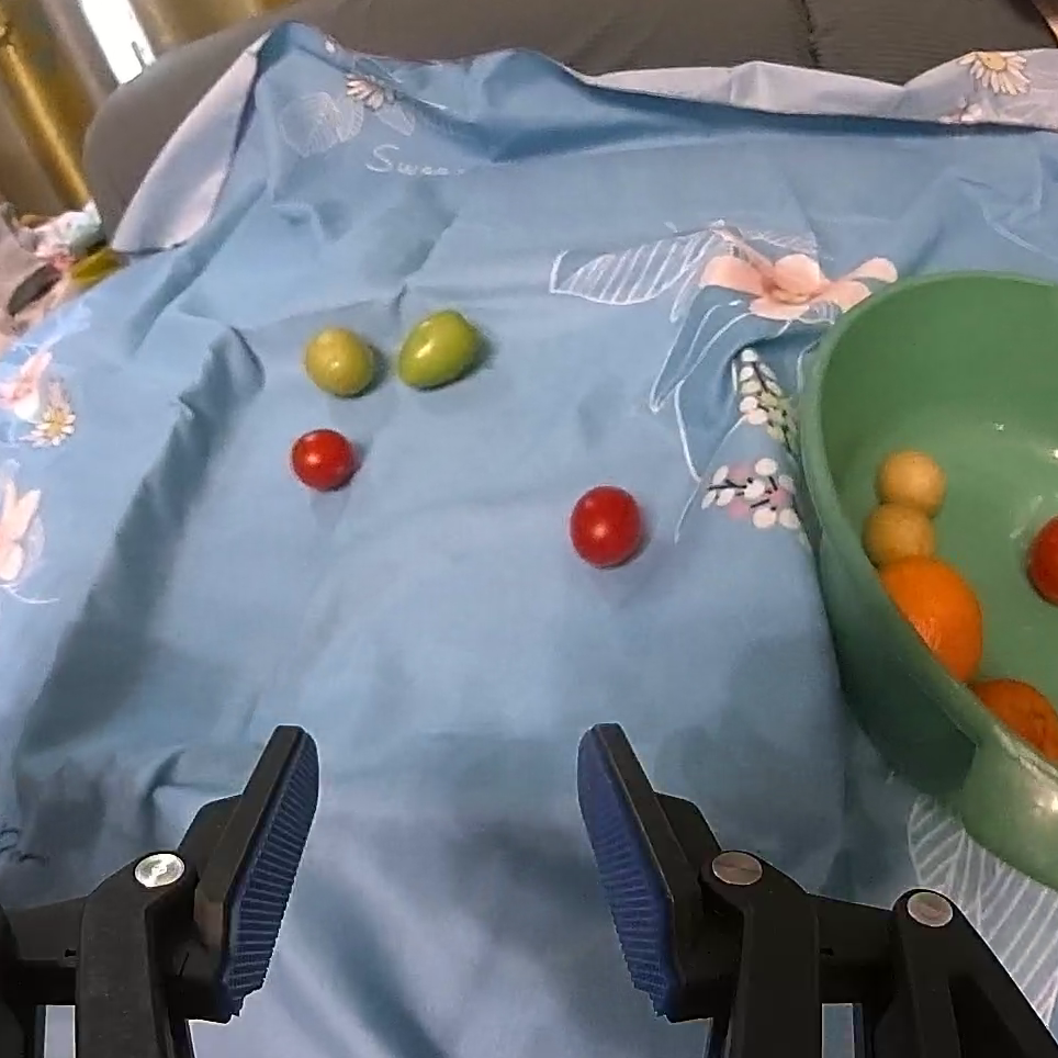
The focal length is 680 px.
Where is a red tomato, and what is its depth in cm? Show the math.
Position in the image: (606, 519)
Endpoints: (605, 486), (605, 566)
Apparent span = 566 - 486 = 80 px
True span ≈ 2.9 cm
Depth = focal length · true span / apparent span = 680 · 2.9 / 80 = 24.6 cm
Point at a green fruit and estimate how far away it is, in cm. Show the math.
Position in the image: (441, 346)
Endpoints: (407, 383), (468, 322)
Apparent span = √((468 - 407)² + (383 - 322)²) = 86 px
True span ≈ 4.3 cm
Depth = focal length · true span / apparent span = 680 · 4.3 / 86 = 34.0 cm
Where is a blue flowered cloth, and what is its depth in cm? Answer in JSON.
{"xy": [117, 588], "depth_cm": 27.8}
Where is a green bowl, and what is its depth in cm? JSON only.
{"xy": [971, 360], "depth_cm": 19.2}
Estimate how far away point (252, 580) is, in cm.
28.7
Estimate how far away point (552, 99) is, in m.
0.471
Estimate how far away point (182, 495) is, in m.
0.324
